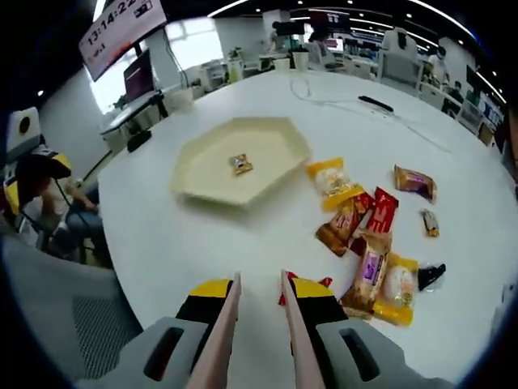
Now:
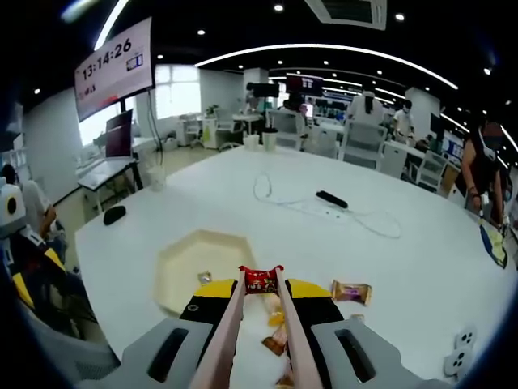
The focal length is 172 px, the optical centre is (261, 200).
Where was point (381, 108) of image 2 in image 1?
[415, 48]
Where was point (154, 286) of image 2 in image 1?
[174, 175]
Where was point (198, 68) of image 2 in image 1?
[212, 18]
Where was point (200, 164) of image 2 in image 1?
[230, 86]
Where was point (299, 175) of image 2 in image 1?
[338, 86]
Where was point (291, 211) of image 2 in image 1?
[334, 107]
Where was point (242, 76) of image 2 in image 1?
[261, 19]
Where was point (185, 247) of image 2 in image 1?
[216, 138]
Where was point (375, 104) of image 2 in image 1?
[408, 41]
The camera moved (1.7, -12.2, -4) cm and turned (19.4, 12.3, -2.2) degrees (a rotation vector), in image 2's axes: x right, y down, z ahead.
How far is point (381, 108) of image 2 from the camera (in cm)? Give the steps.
Match in image 1: (415, 48)
Lens distortion: too large to triangulate
Depth by eye ≈ 148.7 cm
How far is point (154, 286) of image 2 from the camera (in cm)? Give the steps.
Match in image 1: (174, 175)
Lens distortion: too large to triangulate
Depth by eye ≈ 23.2 cm
